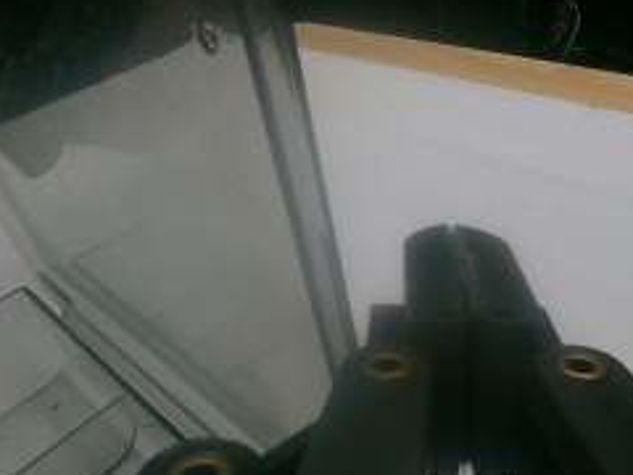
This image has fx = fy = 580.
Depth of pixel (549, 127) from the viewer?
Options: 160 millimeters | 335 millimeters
335 millimeters

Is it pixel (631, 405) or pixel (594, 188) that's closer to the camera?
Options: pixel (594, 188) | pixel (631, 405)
pixel (631, 405)

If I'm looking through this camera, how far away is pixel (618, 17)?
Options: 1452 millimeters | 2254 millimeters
1452 millimeters

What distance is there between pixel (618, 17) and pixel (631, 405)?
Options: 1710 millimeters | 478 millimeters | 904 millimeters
1710 millimeters

